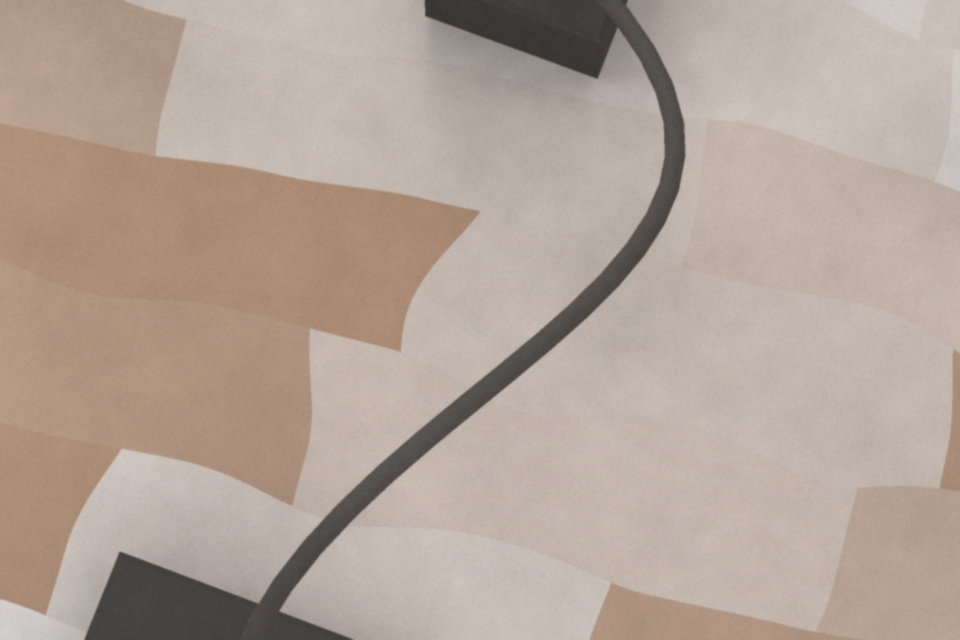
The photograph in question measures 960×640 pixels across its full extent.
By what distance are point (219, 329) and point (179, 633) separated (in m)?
0.104

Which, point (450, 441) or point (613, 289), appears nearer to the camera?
point (613, 289)

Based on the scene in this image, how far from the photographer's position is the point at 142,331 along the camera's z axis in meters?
1.194

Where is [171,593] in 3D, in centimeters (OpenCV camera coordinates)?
(-9.0, 8.0, 114.3)

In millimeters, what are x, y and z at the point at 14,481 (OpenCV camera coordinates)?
(-141, 49, 1184)

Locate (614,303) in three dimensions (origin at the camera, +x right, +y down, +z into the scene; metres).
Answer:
(0.041, -0.005, 1.197)

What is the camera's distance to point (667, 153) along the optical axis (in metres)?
1.045

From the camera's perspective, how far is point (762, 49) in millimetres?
1215

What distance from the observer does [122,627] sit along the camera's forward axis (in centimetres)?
114.0

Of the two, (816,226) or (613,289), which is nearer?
(613,289)

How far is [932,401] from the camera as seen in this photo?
1.190 m

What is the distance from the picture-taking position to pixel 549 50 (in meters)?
1.200

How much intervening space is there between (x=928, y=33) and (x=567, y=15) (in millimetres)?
121

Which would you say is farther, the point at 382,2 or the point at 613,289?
the point at 382,2

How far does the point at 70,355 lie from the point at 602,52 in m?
0.187

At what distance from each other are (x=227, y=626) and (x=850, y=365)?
8.22 inches

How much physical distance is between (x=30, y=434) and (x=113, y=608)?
73mm

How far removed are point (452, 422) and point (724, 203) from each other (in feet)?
0.869

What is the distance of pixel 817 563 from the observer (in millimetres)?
1179

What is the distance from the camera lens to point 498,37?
1207 millimetres

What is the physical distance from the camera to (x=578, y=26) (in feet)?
3.848
